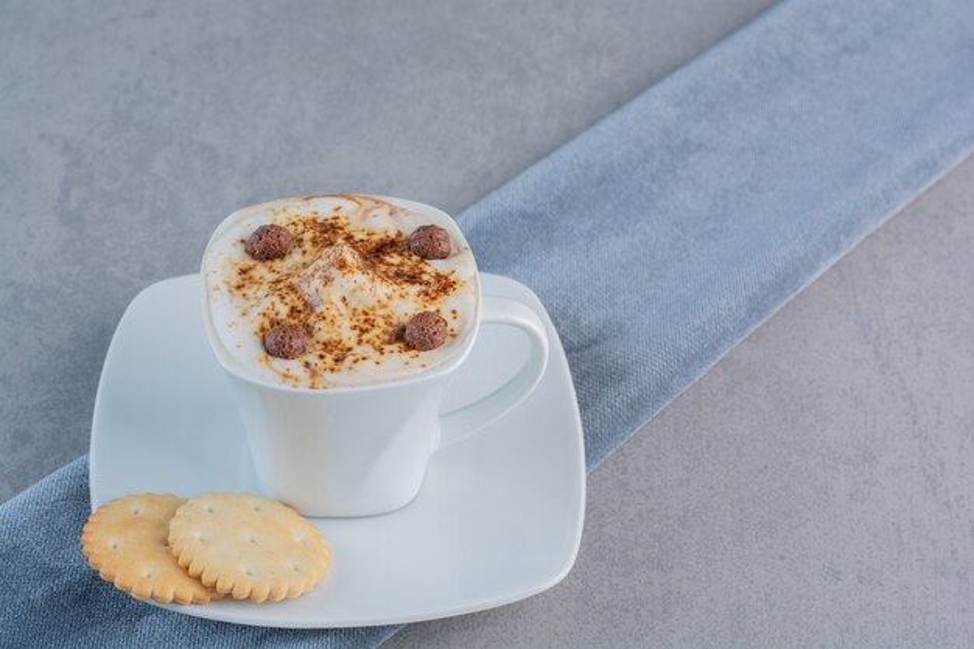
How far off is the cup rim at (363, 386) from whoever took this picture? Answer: That's 53.2 centimetres.
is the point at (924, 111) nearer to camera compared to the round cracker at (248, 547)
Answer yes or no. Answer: No
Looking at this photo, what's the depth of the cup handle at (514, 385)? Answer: 58.4 centimetres from the camera.
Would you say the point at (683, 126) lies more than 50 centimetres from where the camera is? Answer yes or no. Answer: Yes
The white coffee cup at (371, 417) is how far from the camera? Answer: It's 54.5 centimetres away.
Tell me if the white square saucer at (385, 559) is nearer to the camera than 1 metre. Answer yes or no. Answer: Yes
